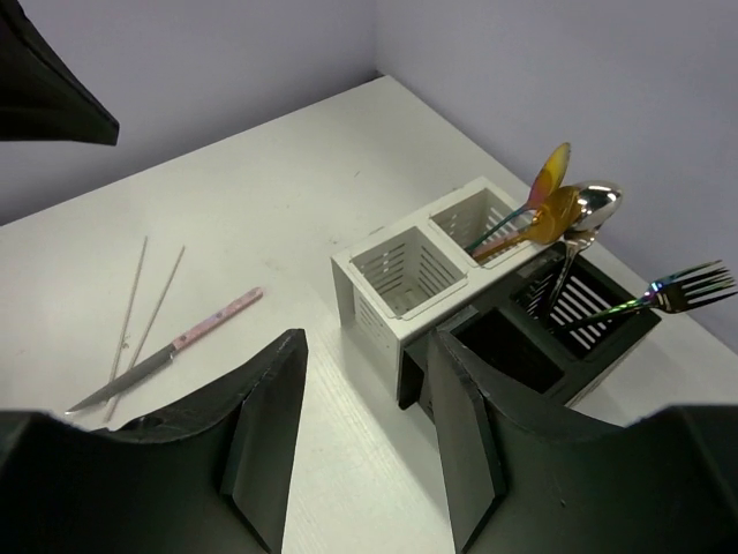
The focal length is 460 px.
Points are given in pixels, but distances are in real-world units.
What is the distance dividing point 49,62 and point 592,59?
0.51 metres

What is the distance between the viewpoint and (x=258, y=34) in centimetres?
69.5

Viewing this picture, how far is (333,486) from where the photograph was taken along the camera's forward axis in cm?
41.9

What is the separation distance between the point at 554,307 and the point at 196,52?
60.2 cm

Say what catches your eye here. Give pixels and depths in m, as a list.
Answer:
- black caddy (507, 346): 0.390 m
- silver spoon (593, 207): 0.385 m

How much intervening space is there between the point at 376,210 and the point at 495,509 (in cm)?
57.0

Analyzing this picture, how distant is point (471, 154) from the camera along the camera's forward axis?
69.2 centimetres

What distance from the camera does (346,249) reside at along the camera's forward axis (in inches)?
16.53

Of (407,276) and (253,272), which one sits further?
(253,272)

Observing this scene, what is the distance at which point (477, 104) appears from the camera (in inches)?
26.68

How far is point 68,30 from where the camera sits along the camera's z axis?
0.56m

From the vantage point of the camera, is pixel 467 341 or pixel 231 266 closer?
pixel 467 341

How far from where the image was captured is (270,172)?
678mm

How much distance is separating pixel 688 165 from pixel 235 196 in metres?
0.55

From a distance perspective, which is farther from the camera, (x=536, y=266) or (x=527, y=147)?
(x=527, y=147)

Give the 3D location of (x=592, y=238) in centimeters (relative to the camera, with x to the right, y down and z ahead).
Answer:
(19.8, -3.2, 39.3)

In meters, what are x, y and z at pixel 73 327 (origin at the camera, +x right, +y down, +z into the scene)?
(-0.341, 0.061, 0.526)

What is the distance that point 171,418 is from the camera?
0.07 metres
